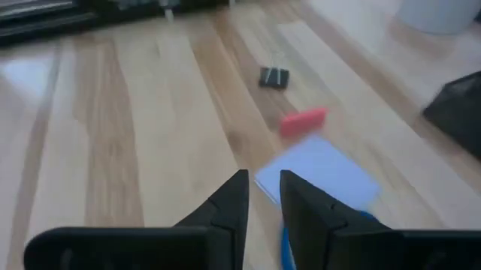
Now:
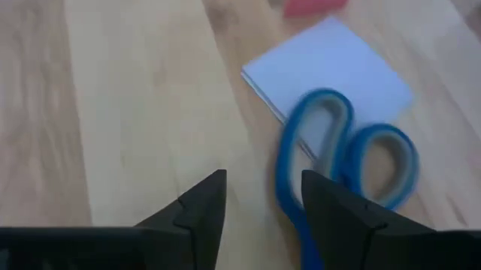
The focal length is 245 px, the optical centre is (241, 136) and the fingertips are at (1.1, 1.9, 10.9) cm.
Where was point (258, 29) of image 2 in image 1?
[263, 147]
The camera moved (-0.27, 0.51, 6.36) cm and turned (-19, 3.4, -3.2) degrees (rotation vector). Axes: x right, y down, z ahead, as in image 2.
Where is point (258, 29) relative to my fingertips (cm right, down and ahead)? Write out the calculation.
Match in image 1: (263, 147)
Lens distortion: small
Without the rotation = (263, 147) rotated by (19, -3.4, 3.2) degrees = (251, 65)
Parallax in y = 65 - 29 = 36 px
Pixels from centre = 65 - 136 = -71 px
Depth = (focal length * move down - pixels from centre * move ahead) / parallax = (245 * 0.51 - (-71) * 6.36) / 36 = (124.95 - (-451.56)) / 36 = 576.51 / 36 = 16.0 cm
Right of the camera = (x - centre x) * depth / focal length = (258 - 241) * 16.0 / 245 = 1.1 cm
Down from the camera = (y - centre y) * depth / focal length = (29 - 136) * 16.0 / 245 = -7.0 cm
Offset = (right, down, depth) - fingertips = (1.1, -7.0, 16.0) - (1.1, 1.9, 10.9) = (0.0, -8.9, 5.1) cm
If I closed now, would that point be between the fingertips? no
